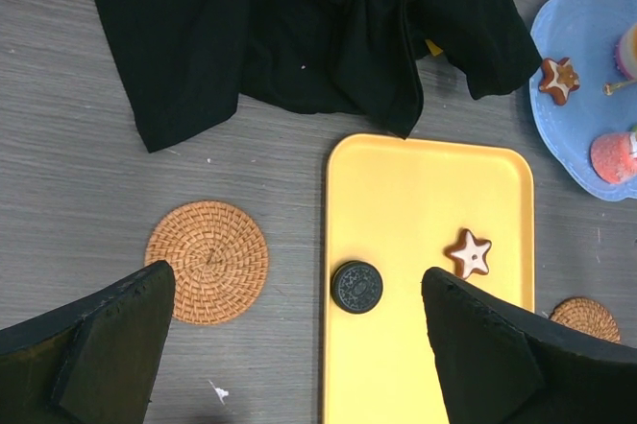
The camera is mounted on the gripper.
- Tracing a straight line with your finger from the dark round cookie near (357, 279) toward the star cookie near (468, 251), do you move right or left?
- right
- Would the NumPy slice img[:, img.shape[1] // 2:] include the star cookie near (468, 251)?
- yes
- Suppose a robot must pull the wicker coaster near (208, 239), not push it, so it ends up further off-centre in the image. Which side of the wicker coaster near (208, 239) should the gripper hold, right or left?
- left
